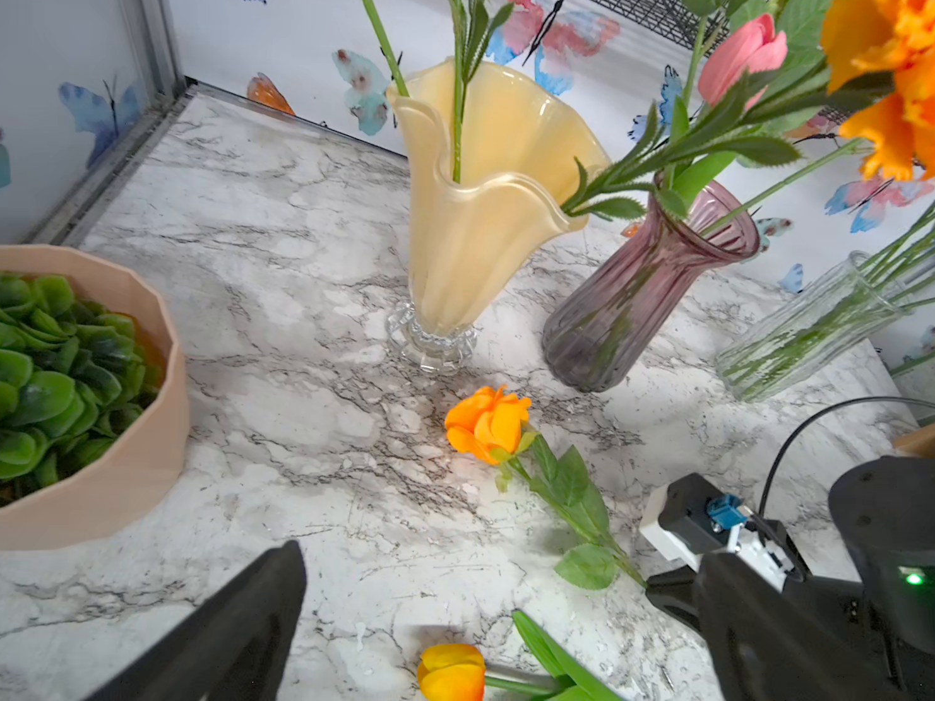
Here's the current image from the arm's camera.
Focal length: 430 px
Prompt: To move the view from the purple vase near 600,329 over to the green succulent near 23,378, should the frame pan left or right?
A. right B. left
Response: B. left

Prompt: Would a small pan to the right move the green succulent near 23,378 closer to the edge of the picture?
A. yes B. no
Response: A. yes

